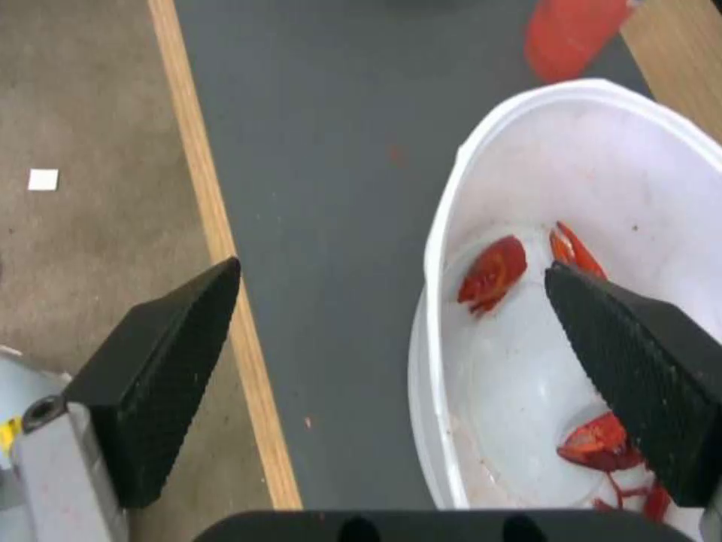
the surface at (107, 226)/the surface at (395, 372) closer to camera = surface at (395, 372)
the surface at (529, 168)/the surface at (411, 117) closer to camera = surface at (529, 168)
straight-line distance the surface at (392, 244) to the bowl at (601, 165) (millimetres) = 139
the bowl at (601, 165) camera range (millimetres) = 234
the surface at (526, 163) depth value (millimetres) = 227
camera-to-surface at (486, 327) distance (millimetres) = 253
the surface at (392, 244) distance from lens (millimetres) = 256
